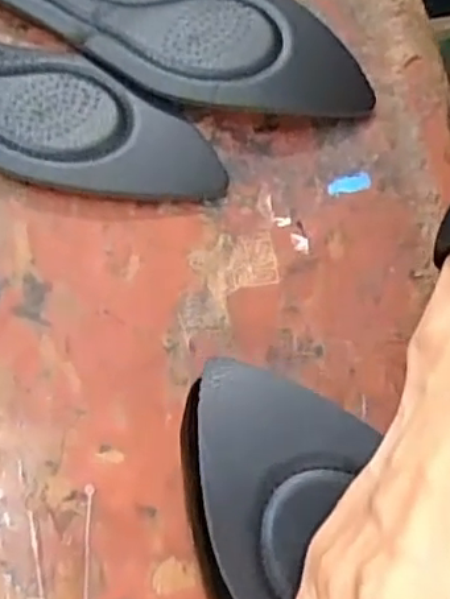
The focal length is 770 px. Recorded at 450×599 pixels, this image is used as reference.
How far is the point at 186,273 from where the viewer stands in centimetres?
34.8

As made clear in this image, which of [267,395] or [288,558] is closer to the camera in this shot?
[288,558]

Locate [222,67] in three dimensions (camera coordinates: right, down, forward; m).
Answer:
(-0.002, -0.109, 0.374)

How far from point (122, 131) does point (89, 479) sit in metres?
0.165

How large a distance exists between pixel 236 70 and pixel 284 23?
3.8 cm

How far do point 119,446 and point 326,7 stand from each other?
0.831 feet

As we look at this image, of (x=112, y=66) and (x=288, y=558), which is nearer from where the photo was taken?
(x=288, y=558)

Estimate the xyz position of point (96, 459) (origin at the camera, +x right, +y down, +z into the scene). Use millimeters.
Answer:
(-52, 65, 308)

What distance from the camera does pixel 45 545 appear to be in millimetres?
292

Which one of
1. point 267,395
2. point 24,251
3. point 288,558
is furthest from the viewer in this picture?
point 24,251

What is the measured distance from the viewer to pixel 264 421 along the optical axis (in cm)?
28.4

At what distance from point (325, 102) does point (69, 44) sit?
5.05 inches

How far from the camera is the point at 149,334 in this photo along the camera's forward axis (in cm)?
33.4

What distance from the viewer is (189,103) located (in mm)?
372

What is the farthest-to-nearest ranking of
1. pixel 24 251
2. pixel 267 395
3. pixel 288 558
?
pixel 24 251 > pixel 267 395 > pixel 288 558

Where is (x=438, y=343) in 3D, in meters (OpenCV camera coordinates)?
(0.068, 0.014, 0.254)

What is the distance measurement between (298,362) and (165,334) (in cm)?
5.9

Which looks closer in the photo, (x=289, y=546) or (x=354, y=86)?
(x=289, y=546)

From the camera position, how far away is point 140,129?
368 millimetres

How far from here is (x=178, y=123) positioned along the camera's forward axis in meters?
0.372

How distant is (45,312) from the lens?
1.092 ft

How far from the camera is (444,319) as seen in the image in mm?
257

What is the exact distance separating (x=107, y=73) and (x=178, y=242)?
9.5 cm
